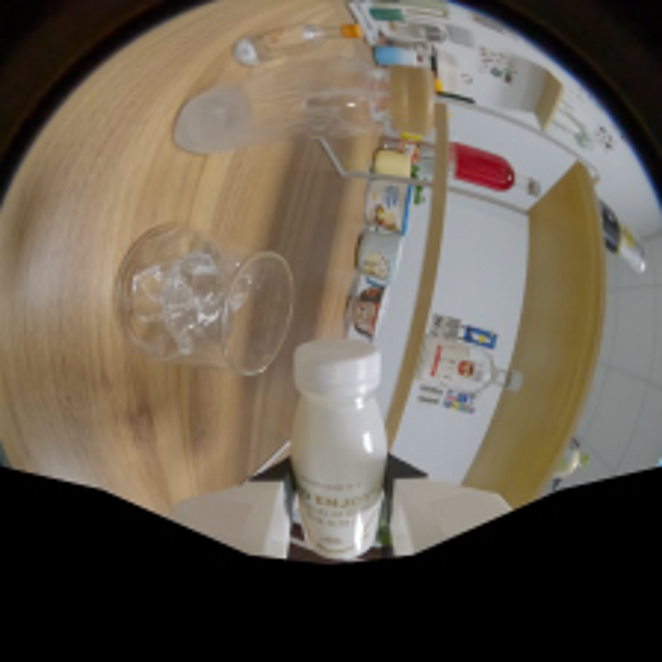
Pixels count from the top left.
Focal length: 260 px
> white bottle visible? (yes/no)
Yes
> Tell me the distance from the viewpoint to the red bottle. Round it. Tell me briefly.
16 centimetres or so.
